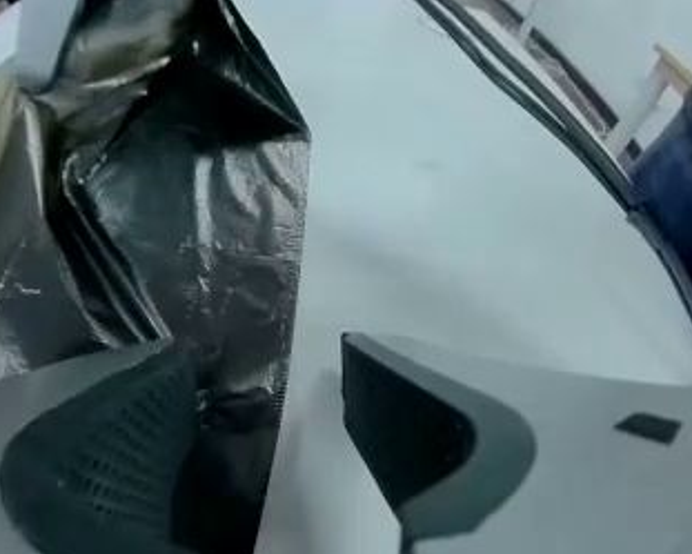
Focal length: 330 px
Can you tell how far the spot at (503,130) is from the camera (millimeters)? 221 mm
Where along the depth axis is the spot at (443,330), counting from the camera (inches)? 5.7 in
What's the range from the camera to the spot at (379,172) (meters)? 0.176 m
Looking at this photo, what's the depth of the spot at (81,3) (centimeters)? 9.2 cm
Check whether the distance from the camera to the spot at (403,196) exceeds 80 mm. yes
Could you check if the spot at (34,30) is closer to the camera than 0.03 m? no
